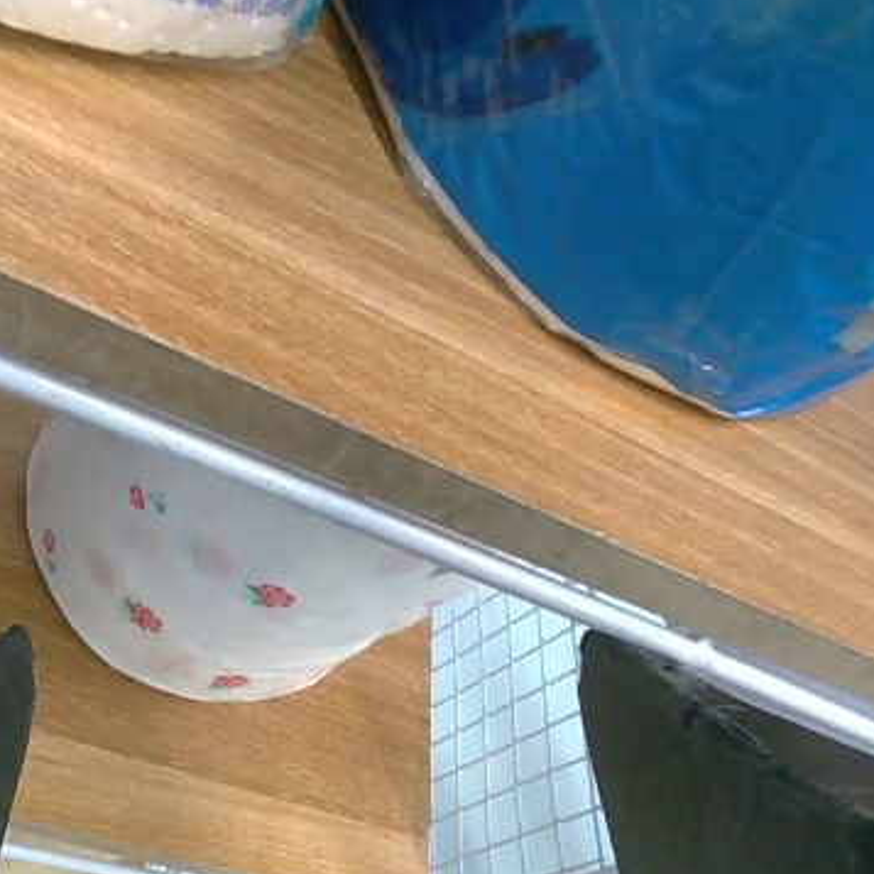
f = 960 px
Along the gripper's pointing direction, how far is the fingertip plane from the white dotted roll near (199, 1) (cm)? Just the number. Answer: 2.2
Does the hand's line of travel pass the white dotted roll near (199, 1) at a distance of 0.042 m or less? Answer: No
